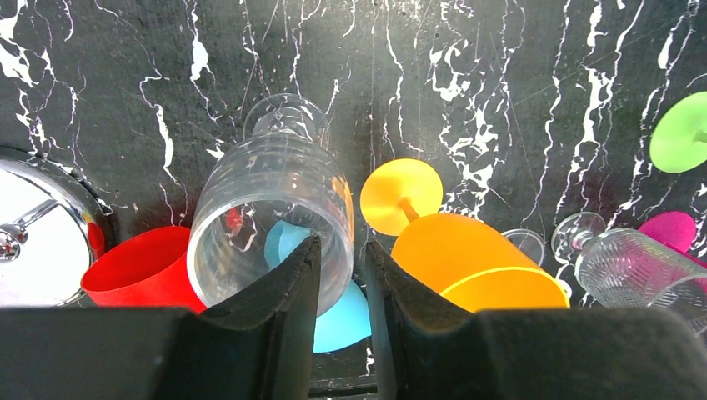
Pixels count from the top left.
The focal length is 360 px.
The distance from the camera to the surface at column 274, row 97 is 0.274 metres.
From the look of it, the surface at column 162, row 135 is 0.276 metres from the camera.
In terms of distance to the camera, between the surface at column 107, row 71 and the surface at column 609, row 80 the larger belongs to the surface at column 609, row 80.
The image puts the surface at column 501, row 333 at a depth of 0.033 metres.
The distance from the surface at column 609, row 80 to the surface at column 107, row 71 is 0.392 metres.
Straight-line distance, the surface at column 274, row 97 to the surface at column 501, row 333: 0.267 metres.
